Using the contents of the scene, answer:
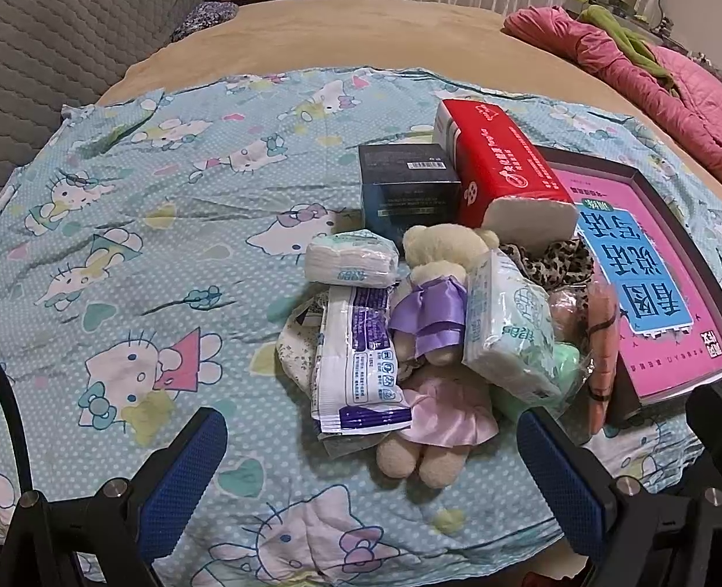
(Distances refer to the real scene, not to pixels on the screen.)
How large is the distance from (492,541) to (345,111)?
1.663 feet

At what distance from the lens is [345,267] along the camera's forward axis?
209 mm

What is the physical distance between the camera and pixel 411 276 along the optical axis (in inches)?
8.73

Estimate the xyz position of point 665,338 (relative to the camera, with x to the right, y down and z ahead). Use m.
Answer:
(0.279, 0.038, 0.238)

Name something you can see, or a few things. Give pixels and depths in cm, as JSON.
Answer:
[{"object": "tan bed", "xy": [378, 36], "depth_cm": 72.5}, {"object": "Hello Kitty sheet", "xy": [134, 228], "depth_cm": 30.3}, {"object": "red tissue pack", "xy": [500, 170], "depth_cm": 22.7}, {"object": "teddy bear", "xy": [436, 344], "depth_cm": 17.9}, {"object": "dark box", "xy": [407, 187], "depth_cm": 25.3}]

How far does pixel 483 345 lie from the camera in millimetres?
156

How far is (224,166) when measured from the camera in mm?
361

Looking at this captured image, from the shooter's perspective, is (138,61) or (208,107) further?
(138,61)

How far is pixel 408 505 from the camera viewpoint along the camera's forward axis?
0.582 ft

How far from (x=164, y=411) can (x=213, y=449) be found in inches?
5.26

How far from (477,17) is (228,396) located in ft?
5.301

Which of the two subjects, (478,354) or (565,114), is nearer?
(478,354)

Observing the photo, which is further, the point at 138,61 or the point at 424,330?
the point at 138,61

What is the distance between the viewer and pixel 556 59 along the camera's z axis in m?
0.792

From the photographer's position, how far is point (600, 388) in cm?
17.8

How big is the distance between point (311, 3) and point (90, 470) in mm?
1606

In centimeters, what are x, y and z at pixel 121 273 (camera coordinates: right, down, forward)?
(-21.8, -2.0, 27.2)

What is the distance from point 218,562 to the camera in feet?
0.504
